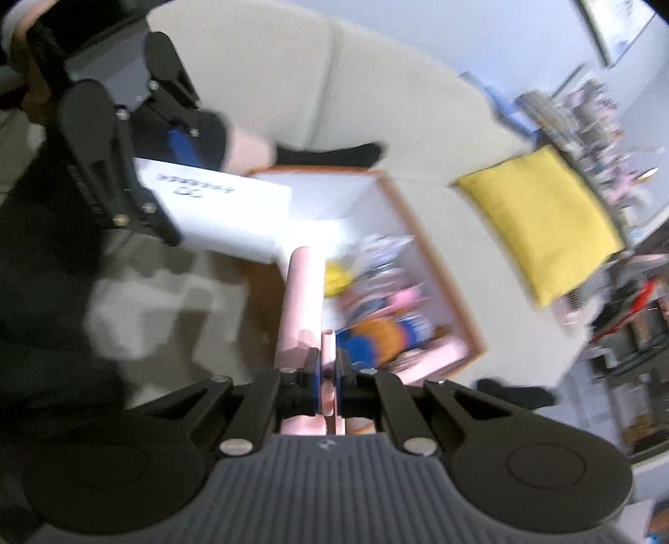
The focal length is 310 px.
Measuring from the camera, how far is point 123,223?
145 mm

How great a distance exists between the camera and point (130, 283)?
1.050 feet

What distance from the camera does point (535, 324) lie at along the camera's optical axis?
635 millimetres

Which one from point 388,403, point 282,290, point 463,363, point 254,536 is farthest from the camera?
point 463,363

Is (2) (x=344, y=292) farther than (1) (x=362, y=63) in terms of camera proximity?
No

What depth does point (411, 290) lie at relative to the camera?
38.2 cm

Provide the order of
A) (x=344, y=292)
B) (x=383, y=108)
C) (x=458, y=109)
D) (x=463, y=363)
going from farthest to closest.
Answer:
(x=458, y=109), (x=383, y=108), (x=344, y=292), (x=463, y=363)

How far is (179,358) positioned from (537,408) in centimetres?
57.8

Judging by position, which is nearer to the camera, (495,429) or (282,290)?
(495,429)

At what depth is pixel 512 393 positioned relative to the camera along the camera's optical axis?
0.457 meters

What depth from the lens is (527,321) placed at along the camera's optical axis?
24.49 inches

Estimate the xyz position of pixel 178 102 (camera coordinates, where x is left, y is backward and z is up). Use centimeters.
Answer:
(11.2, -18.2, 13.3)

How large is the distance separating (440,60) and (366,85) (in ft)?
1.429

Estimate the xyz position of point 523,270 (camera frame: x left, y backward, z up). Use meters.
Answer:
(-0.499, -0.688, 0.032)

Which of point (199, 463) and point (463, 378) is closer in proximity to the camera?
point (199, 463)

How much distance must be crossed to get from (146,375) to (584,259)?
97.8cm

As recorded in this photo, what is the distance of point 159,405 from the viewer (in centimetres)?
6.7

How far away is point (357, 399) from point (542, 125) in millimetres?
1300

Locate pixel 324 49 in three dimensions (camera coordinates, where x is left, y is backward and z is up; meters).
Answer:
(0.009, -0.435, 0.412)

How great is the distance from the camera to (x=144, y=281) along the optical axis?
0.329 meters

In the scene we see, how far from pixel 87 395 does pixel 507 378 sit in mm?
656

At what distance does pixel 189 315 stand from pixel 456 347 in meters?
0.316

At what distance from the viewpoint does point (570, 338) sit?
2.343 ft
